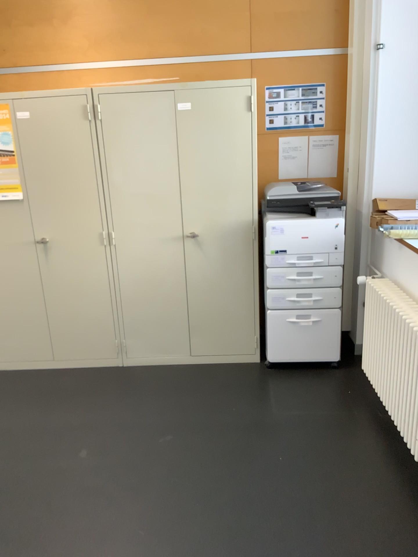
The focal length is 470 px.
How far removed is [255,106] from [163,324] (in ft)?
5.17

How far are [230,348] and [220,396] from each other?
19.0 inches

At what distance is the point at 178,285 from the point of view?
127 inches

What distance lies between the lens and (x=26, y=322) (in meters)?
3.34

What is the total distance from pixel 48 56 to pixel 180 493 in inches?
116

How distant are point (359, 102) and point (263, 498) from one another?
2432mm

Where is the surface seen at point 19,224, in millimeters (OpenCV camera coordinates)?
(-1274, -327, 3160)

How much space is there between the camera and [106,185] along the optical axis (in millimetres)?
3039

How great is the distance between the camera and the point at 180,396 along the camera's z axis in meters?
2.96

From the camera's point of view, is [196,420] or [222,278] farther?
[222,278]

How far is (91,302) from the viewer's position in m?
3.29

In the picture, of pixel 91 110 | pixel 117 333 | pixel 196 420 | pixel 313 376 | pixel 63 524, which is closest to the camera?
pixel 63 524

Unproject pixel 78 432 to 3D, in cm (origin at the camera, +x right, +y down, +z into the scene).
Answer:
(-73, 90, 262)

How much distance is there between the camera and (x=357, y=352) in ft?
11.3

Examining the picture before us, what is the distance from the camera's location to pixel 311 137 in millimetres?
3387

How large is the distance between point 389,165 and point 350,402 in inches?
60.0

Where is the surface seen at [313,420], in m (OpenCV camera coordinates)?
(0.59, 0.83, 2.63)

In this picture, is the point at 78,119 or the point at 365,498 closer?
the point at 365,498

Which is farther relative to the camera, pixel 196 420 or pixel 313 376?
pixel 313 376

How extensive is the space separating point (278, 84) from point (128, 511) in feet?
9.24

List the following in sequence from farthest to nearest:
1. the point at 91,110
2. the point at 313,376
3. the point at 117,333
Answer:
the point at 117,333 → the point at 313,376 → the point at 91,110

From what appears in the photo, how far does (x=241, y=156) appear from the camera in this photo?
2.97 metres

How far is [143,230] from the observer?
10.2 feet
